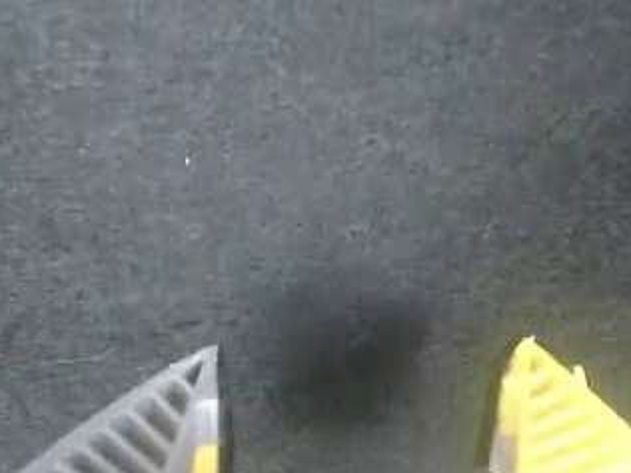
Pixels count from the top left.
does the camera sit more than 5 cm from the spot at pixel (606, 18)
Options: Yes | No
Yes
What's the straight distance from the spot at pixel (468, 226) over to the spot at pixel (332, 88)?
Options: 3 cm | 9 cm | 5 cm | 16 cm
3 cm
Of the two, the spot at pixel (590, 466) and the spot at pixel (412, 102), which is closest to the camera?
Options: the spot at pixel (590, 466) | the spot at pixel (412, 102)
the spot at pixel (590, 466)
